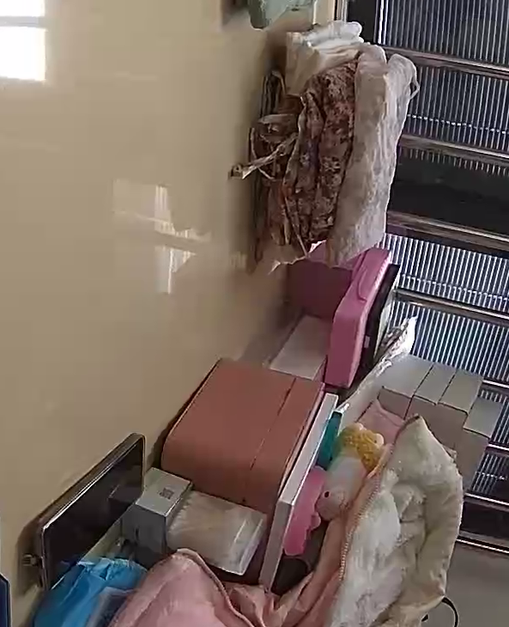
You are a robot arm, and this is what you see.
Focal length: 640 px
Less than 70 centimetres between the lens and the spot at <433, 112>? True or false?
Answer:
false
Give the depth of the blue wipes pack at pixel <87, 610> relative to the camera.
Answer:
~50.8 centimetres
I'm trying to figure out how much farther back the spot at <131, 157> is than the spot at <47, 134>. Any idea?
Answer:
~9.5 centimetres
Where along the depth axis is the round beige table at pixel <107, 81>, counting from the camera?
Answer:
~38.7 centimetres
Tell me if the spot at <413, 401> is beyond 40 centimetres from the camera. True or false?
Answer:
true
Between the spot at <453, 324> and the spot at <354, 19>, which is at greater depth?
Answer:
the spot at <453, 324>
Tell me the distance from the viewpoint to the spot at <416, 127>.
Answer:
~98.3 centimetres
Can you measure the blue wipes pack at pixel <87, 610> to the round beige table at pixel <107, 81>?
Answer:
~43.2 centimetres
